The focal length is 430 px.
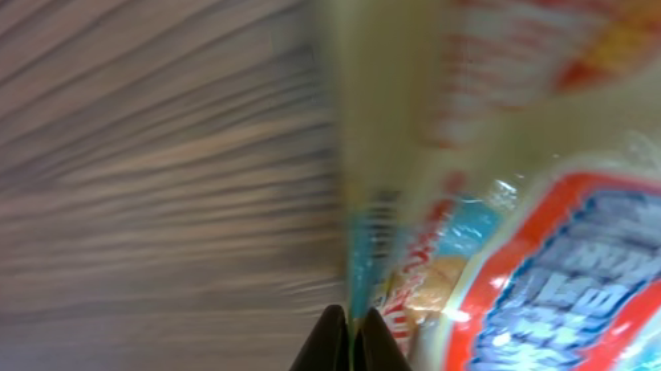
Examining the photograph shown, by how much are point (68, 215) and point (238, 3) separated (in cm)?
12.6

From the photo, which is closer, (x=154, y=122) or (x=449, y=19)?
(x=449, y=19)

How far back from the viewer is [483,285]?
133 millimetres

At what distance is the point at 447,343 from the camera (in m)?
0.15

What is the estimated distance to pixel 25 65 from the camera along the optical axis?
0.13 metres

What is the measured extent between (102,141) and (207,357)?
147 mm

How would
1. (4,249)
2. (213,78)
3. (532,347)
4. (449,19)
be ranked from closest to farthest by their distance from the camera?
1. (449,19)
2. (213,78)
3. (532,347)
4. (4,249)

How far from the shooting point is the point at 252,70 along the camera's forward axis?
0.12 m

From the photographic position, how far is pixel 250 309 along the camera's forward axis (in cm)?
20.0

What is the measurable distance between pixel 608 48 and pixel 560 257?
6.0cm

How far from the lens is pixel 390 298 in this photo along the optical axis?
5.81 inches

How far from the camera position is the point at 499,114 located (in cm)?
10.6

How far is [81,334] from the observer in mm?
257

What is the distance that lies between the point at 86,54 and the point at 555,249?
14.5 centimetres

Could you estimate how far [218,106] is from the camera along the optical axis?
0.13 m

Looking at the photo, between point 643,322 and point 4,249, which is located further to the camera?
point 4,249

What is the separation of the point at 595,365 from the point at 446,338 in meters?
0.05

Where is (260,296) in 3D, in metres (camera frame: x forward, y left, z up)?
(0.191, 0.030, -0.048)

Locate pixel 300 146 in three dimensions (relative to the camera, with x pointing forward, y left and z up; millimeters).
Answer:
(131, 9, 12)

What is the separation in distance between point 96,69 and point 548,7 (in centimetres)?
12.2

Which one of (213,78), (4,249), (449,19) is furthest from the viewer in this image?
(4,249)

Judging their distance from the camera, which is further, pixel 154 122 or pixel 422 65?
pixel 154 122

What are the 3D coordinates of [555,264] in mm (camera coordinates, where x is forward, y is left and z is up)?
(123, -66, -23)
